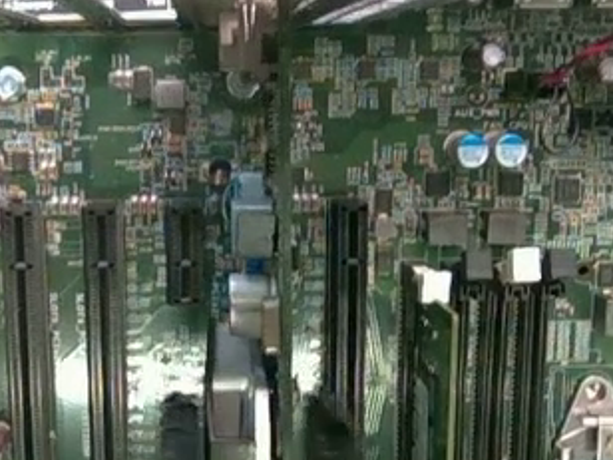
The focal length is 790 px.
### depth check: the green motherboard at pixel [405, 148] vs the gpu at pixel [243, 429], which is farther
The green motherboard.

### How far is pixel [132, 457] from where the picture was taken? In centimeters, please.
Around 20.7 centimeters.

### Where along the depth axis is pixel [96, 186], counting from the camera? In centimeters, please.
Around 19.4 centimeters.

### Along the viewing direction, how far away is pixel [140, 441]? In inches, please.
Around 8.2 inches.

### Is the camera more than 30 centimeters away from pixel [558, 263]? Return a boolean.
False

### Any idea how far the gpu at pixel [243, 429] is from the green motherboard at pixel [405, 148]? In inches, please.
Around 3.6 inches.

